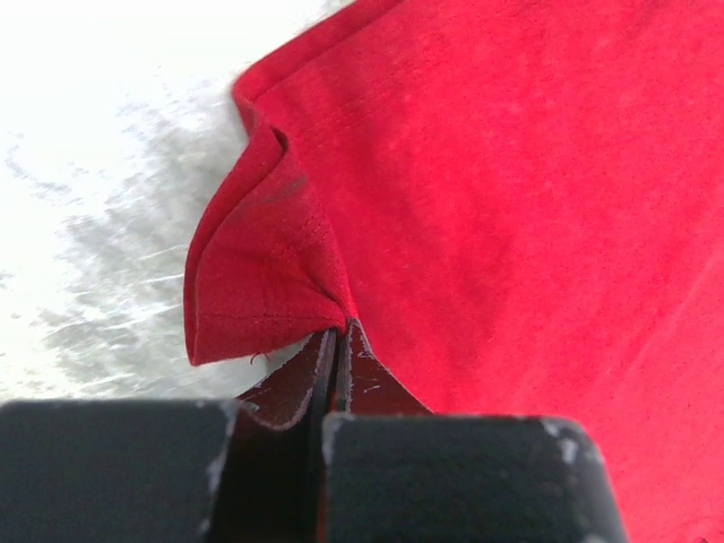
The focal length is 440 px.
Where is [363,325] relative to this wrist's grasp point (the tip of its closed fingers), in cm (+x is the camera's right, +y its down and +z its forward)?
(0.7, 0.5, 4.5)

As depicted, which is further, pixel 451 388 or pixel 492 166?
pixel 451 388

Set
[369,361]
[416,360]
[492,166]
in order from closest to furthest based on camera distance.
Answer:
1. [369,361]
2. [492,166]
3. [416,360]

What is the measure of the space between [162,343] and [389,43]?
0.134 meters

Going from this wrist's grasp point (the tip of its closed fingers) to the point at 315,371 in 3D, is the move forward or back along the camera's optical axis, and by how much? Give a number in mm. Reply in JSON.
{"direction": "back", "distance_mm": 54}

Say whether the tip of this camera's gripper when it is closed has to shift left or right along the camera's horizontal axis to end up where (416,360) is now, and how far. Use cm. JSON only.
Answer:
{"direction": "right", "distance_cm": 3.3}

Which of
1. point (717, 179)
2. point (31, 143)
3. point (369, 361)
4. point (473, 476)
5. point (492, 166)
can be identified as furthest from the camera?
point (717, 179)

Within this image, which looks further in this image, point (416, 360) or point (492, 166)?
point (416, 360)

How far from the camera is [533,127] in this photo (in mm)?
180

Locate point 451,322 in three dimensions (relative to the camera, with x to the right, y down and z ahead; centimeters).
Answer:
(4.4, 2.3, 21.2)

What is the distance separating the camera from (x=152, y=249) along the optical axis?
0.493 feet

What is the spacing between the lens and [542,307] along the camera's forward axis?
9.02 inches

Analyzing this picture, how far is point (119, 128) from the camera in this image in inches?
5.20

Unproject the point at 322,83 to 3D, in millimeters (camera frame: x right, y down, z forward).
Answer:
(-12, -63, 145)

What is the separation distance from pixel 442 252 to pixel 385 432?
0.165 m

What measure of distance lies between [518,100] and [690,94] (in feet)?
0.320

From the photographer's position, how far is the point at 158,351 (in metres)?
0.167

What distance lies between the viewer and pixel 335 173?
6.32 inches

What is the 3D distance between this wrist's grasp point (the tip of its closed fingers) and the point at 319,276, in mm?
19

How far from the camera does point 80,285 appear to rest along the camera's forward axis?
0.147 m

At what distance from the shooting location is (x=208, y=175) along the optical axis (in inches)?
5.78

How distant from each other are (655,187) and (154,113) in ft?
0.753

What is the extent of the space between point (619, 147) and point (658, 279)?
0.323ft

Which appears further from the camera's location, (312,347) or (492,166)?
(492,166)

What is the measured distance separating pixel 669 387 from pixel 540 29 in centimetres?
27.6

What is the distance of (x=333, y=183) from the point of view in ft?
0.531

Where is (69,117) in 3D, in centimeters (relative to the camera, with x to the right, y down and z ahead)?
(-8.4, -4.5, 12.6)
